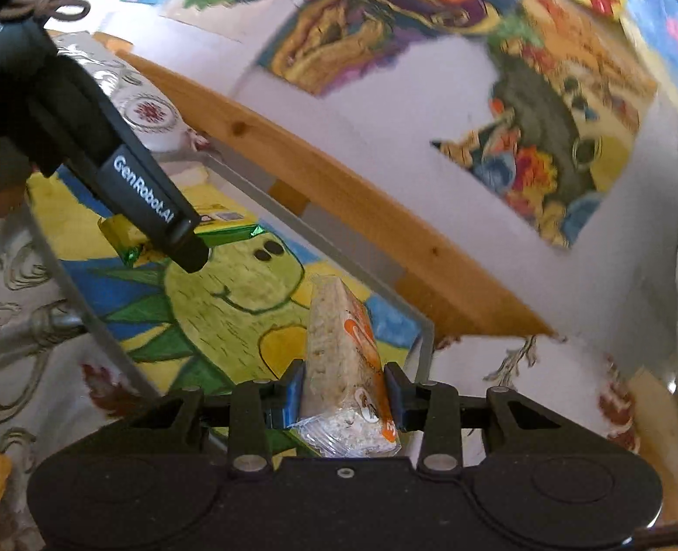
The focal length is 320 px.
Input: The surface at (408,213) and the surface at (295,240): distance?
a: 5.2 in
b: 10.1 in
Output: a
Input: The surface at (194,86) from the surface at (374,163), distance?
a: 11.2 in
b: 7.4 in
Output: a
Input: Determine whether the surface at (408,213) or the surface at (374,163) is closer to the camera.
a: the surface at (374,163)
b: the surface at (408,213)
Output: b
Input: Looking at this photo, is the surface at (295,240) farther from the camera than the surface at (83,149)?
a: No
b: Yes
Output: b
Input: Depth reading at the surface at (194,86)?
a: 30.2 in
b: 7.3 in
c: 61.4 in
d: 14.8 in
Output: d
